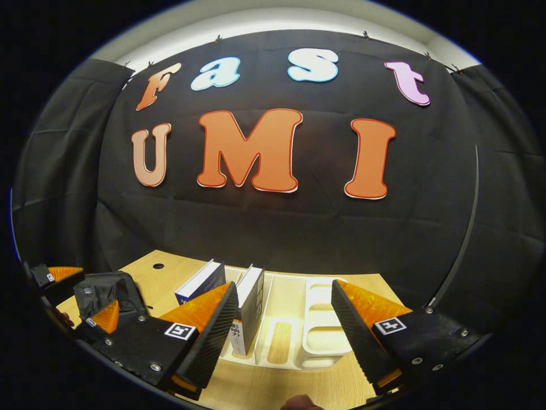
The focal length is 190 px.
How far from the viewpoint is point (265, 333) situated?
39.9 centimetres

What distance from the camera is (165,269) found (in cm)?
66.6

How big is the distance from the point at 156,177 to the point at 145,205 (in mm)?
190

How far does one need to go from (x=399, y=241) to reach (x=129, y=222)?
136.2 centimetres

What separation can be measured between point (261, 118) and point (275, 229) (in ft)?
1.477

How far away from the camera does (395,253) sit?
639mm

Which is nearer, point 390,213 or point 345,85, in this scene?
point 345,85

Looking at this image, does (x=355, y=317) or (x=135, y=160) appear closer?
(x=355, y=317)

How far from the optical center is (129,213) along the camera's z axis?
2.626 feet

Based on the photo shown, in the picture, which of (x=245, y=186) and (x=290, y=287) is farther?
(x=245, y=186)

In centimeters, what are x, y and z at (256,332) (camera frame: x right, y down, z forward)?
(-4.9, 40.5, 40.2)

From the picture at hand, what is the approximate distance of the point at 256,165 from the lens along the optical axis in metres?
0.608

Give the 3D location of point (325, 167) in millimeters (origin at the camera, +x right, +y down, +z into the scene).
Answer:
(171, -140, 579)

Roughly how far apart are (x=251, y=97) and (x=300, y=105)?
17.7 centimetres

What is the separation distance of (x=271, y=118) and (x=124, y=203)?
0.919 metres

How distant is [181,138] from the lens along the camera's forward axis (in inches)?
24.60

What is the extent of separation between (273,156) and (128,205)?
2.770ft

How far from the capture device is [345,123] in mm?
525

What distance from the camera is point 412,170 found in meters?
0.533

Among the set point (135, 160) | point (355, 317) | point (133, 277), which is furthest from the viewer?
point (135, 160)

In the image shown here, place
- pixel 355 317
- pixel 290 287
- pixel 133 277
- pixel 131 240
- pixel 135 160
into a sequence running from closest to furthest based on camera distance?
pixel 355 317
pixel 290 287
pixel 133 277
pixel 135 160
pixel 131 240

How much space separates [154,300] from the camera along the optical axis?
0.444m

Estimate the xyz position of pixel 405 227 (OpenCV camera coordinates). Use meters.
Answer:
(0.533, 0.099, 0.600)
